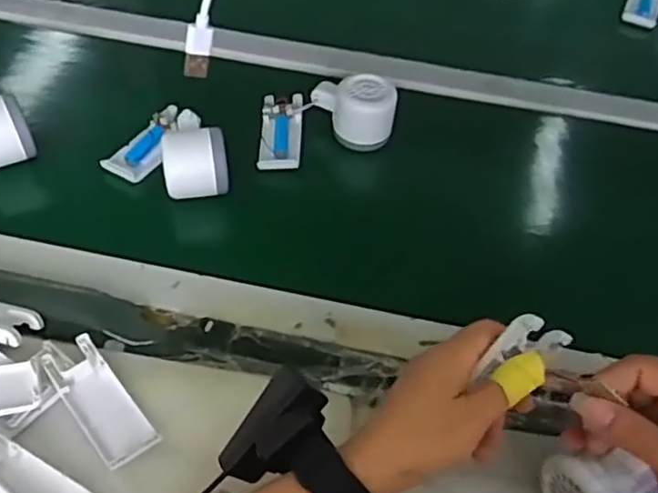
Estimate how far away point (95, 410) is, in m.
0.454
